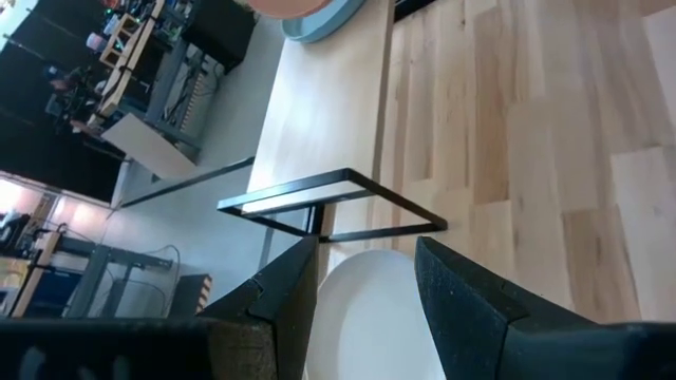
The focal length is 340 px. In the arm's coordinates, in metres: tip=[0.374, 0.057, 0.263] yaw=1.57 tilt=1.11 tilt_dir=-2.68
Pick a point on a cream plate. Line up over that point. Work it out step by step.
Cream plate: pixel (376, 316)
Going straight down, the gripper lands at: (572, 350)
Error right in the picture ~ -0.191 m
Error up in the picture ~ 0.057 m
Picture right, in the arm's axes = (cos(yaw), sin(yaw)) = (cos(1.57), sin(1.57)) = (0.001, 1.000)
Picture up, in the arm's axes = (-sin(yaw), cos(yaw)) = (-1.000, 0.001)
Move = error right * picture right + error up * picture up = -0.191 * (0.001, 1.000) + 0.057 * (-1.000, 0.001) = (-0.057, -0.191) m
Target = tip + move = (0.374, 0.057) + (-0.057, -0.191) = (0.317, -0.134) m
Distance to move = sqrt((-0.057)**2 + (-0.191)**2) = 0.199 m
Lined up before the move (within 0.02 m)? 0.199 >= 0.02, so no
